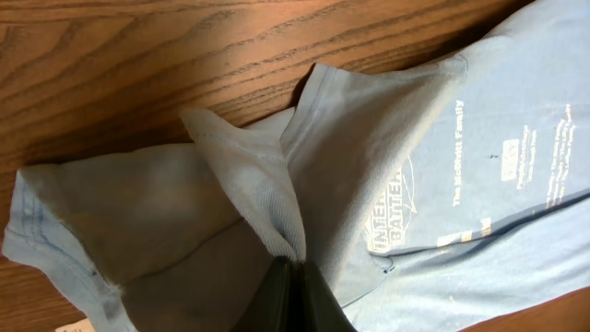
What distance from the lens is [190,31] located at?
0.185 meters

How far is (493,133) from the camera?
0.269m

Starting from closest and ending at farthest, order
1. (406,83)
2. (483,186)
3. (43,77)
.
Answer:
1. (43,77)
2. (406,83)
3. (483,186)

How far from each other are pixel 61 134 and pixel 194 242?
10.7 centimetres

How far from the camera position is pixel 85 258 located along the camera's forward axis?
19.9cm

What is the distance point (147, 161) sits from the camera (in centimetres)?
19.6

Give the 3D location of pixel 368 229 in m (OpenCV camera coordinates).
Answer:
(0.064, 0.055, 0.265)

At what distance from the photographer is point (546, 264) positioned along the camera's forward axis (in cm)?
33.7

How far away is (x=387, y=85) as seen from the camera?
0.216m

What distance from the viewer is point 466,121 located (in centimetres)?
25.7

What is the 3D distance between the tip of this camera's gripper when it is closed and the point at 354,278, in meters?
0.194

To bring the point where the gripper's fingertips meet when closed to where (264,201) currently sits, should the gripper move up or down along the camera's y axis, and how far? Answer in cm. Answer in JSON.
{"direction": "up", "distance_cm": 2.2}

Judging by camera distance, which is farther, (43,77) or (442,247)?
(442,247)

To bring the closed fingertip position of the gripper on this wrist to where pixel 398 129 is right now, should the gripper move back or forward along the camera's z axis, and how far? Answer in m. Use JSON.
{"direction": "forward", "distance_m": 0.099}

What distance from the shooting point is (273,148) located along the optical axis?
21.1 cm

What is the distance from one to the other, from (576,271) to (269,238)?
448 millimetres

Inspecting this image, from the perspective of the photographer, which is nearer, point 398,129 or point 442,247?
point 398,129

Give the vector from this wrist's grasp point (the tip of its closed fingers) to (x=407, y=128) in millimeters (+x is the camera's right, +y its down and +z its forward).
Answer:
(73, -58, 99)

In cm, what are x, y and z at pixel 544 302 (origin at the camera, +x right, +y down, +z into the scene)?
(30.0, 16.4, 35.8)

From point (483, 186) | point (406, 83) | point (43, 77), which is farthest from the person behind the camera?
point (483, 186)

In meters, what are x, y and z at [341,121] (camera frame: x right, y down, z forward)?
(0.033, -0.033, 0.216)

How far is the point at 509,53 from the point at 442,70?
0.079m

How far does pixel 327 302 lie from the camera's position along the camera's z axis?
0.213ft

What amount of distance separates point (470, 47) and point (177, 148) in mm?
228

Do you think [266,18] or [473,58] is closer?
[266,18]

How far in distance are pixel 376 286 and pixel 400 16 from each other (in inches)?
9.10

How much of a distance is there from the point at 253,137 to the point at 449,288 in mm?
264
